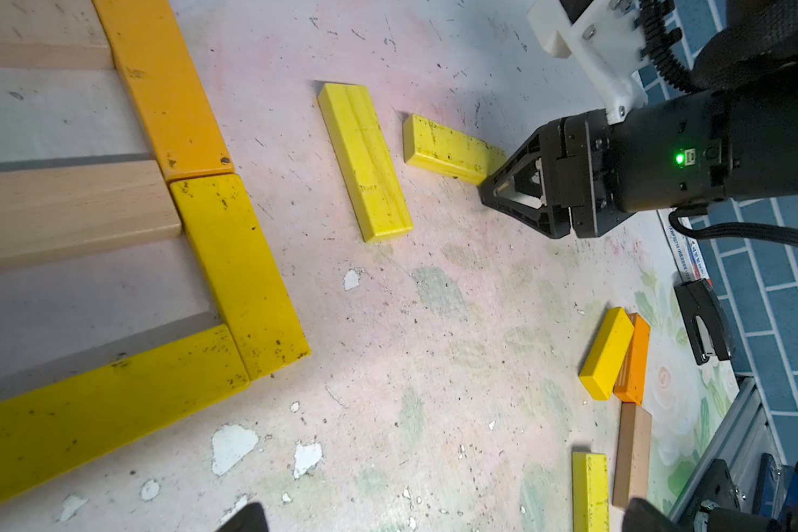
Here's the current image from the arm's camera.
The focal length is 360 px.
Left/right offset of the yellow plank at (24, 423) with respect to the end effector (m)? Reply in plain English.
To be in line with the yellow plank at (24, 423), the fingertips should slide 0.143 meters left.
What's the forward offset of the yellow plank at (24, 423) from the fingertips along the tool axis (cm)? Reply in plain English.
The remaining forward travel before the fingers are even with the yellow plank at (24, 423) is 3.0 centimeters.
